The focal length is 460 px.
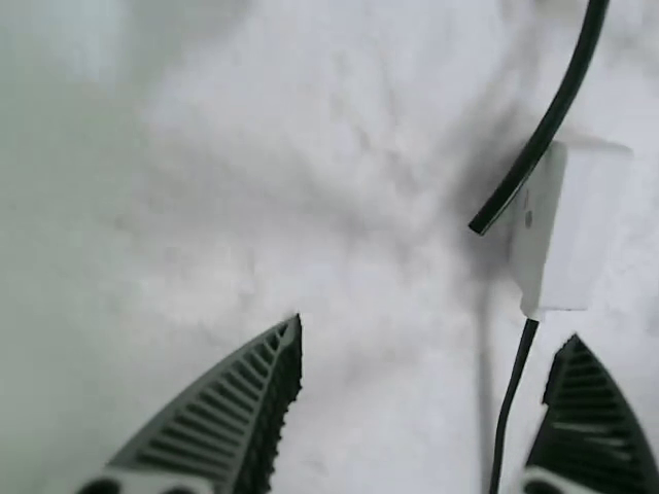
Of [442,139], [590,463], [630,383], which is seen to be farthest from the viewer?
[630,383]

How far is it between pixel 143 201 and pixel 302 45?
74mm

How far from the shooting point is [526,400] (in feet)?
0.62

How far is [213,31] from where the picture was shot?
13.7 cm

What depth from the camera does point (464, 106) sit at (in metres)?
0.14

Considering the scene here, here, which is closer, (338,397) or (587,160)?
(587,160)

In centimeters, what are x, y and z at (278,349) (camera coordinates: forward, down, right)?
(11.1, 2.4, -1.2)

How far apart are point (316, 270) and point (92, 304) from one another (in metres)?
0.09

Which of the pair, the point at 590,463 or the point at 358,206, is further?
the point at 358,206

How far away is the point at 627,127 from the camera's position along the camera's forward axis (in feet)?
0.48

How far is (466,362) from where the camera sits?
0.18m

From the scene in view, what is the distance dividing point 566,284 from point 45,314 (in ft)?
0.60

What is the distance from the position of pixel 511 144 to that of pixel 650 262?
6.9 cm

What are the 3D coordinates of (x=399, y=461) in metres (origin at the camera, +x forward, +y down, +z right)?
(0.205, 0.093, 0.030)

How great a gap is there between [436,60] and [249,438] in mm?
115

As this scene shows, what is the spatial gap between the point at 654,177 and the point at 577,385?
93 mm

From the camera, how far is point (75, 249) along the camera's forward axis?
0.17m

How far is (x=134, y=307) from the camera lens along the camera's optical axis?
0.18m

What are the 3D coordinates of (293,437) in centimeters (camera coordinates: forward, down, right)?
(20.0, 8.1, -1.5)

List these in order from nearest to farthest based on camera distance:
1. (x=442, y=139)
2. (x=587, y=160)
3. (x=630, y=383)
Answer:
1. (x=587, y=160)
2. (x=442, y=139)
3. (x=630, y=383)

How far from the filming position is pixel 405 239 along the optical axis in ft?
0.53

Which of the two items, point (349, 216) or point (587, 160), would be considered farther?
point (349, 216)

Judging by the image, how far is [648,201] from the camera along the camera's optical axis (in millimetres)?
155
